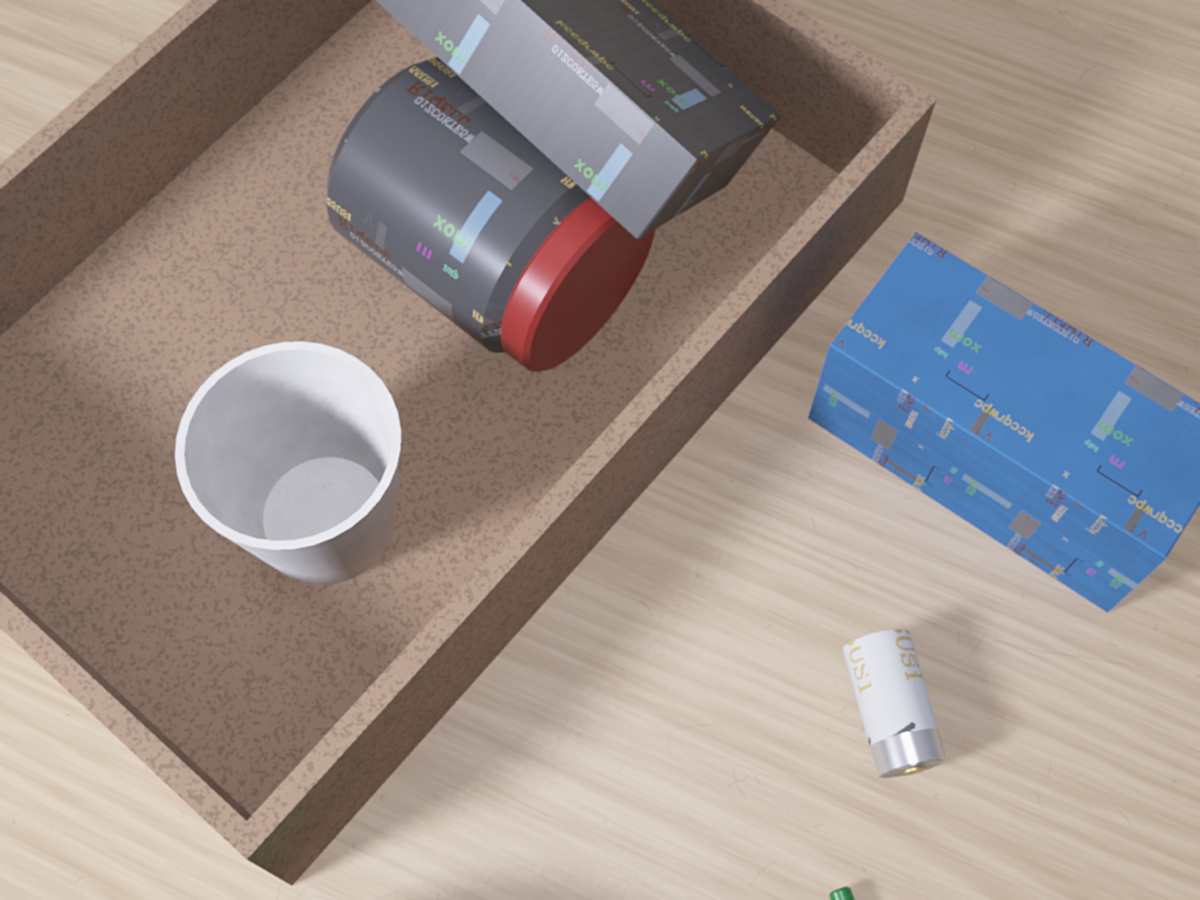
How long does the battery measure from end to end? 52 mm
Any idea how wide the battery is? 26 mm
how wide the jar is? 74 mm
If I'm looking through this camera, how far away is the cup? 608 mm
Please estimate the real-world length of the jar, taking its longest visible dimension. 129 mm
